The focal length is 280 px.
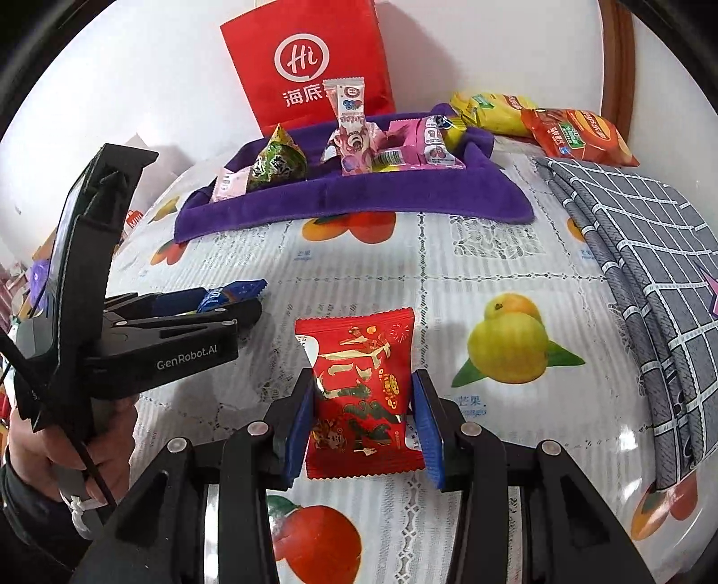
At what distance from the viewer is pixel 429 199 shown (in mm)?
218

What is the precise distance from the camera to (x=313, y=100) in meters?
0.33

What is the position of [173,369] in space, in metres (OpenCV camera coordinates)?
(-0.083, 0.028, 0.097)

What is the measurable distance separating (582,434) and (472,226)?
0.573 ft

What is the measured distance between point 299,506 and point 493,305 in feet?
0.54

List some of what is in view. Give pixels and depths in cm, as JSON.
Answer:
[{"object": "red snack packet", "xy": [361, 395], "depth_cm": 10.2}]

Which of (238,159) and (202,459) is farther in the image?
(238,159)

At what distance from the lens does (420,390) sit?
0.10 m

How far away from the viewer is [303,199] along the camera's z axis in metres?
0.24

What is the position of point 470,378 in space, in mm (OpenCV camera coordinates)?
(57, 39, 139)

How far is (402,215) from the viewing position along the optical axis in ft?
0.75

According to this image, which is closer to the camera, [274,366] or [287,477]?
[287,477]

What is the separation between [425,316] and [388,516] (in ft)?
0.39

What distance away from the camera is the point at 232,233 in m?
0.27

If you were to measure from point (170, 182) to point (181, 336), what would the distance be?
649 mm

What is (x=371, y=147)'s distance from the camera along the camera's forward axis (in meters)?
0.23

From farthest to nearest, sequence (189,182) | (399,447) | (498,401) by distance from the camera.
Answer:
(189,182)
(498,401)
(399,447)

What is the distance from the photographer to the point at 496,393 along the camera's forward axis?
0.429ft
